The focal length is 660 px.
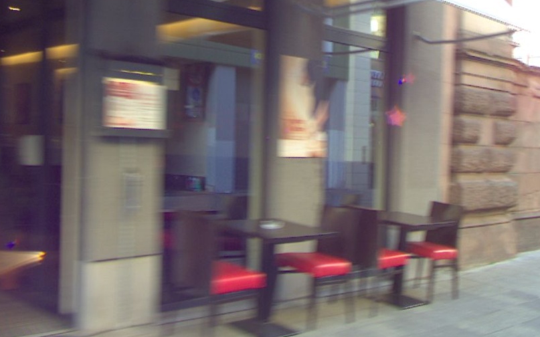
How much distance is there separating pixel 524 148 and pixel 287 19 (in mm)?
5012

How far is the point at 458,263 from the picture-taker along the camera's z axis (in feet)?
25.9

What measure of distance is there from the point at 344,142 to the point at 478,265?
2.08 meters

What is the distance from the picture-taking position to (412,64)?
22.8 ft

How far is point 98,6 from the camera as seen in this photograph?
4312 mm

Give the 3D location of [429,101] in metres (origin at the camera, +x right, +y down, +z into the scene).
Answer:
(1.67, -0.69, 7.18)

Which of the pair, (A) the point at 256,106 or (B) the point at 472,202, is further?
(B) the point at 472,202

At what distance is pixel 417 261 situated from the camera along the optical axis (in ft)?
23.5

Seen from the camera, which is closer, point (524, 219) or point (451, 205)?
point (451, 205)

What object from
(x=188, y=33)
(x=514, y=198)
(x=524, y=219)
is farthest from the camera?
(x=188, y=33)

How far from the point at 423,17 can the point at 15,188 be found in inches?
173

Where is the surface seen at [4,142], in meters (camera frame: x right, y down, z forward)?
(-2.53, -0.23, 6.11)

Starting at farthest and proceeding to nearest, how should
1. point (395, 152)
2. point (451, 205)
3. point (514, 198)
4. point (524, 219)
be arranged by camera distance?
point (524, 219), point (514, 198), point (451, 205), point (395, 152)

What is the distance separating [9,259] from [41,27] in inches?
76.6

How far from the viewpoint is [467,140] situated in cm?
803

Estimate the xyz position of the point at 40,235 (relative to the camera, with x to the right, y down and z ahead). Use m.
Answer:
(-1.93, 0.54, 5.44)

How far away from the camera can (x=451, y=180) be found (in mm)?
7906

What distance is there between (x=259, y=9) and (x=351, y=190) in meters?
2.62

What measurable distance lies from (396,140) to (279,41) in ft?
6.34

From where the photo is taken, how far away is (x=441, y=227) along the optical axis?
668 cm

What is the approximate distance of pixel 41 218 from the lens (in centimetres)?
543

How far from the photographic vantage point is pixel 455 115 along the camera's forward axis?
7961 millimetres

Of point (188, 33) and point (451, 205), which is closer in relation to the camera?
point (451, 205)
